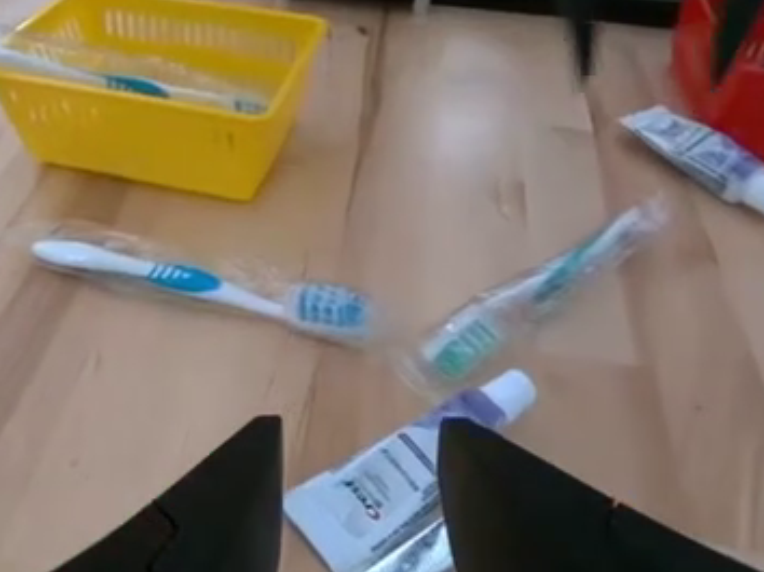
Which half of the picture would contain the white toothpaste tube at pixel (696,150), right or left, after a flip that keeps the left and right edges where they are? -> right
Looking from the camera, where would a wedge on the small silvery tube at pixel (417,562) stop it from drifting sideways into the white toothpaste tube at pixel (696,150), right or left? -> right
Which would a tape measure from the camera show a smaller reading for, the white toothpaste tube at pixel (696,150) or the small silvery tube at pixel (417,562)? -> the small silvery tube
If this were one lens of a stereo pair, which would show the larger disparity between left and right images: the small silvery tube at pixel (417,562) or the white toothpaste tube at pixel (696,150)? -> the small silvery tube
